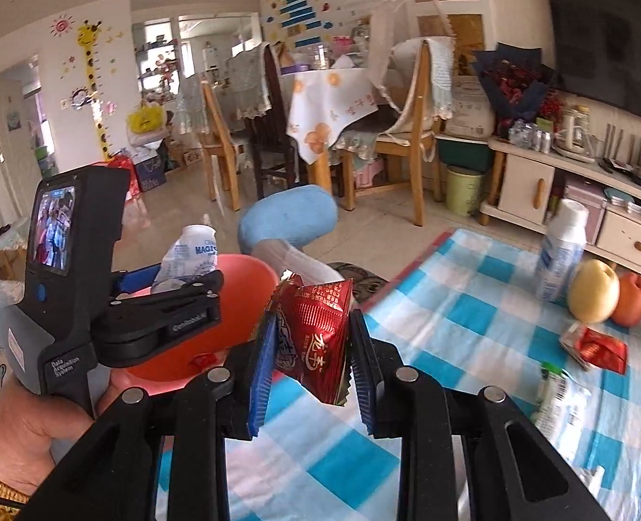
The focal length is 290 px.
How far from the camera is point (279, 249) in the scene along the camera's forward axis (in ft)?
1.485

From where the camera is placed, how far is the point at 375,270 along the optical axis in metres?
1.180

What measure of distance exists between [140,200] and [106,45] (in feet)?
6.166

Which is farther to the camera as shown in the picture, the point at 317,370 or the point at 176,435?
the point at 317,370

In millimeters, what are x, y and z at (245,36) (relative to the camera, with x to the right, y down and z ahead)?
(-1229, -3709, 3689)

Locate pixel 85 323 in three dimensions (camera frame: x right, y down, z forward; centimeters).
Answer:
(-11.0, 3.2, 10.3)

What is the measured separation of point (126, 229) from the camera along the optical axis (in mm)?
1850

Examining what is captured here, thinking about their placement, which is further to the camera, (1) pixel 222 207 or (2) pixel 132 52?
(2) pixel 132 52

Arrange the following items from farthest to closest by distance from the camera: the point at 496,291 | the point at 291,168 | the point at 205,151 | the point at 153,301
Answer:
the point at 205,151, the point at 291,168, the point at 496,291, the point at 153,301

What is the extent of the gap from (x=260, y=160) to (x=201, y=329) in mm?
1663

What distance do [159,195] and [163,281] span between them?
8.704 ft

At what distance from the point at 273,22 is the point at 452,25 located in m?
1.666

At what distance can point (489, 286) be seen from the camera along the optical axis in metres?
0.356

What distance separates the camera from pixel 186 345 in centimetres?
40.7

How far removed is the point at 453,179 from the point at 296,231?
112.5cm

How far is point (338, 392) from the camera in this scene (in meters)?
0.101

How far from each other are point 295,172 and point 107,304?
1433 millimetres

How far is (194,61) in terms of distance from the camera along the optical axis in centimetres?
347.8

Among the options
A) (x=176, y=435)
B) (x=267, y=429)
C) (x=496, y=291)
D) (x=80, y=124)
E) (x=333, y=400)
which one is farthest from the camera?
(x=80, y=124)

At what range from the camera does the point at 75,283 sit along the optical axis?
0.097m

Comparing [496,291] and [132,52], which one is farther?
[132,52]

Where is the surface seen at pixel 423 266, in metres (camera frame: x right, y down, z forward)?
(0.147, 0.009, 0.399)

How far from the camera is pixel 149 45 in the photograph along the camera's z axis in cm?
263.2
